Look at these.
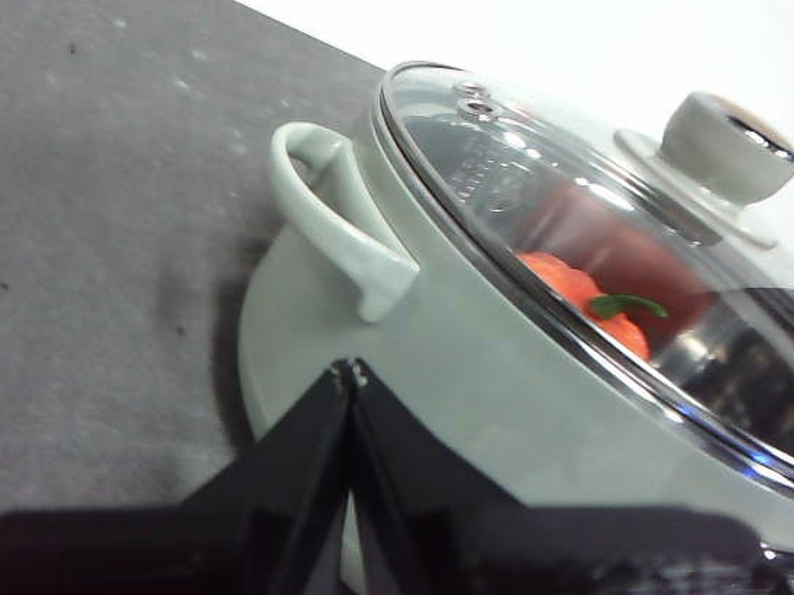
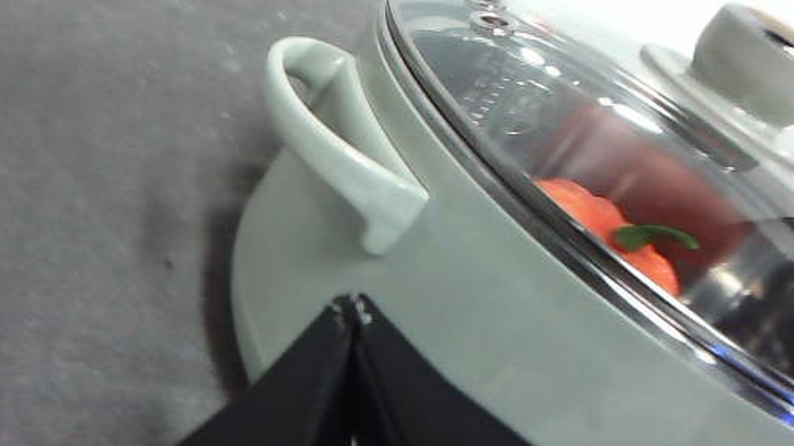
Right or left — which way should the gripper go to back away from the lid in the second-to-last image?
Left.
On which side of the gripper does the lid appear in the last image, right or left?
Right.
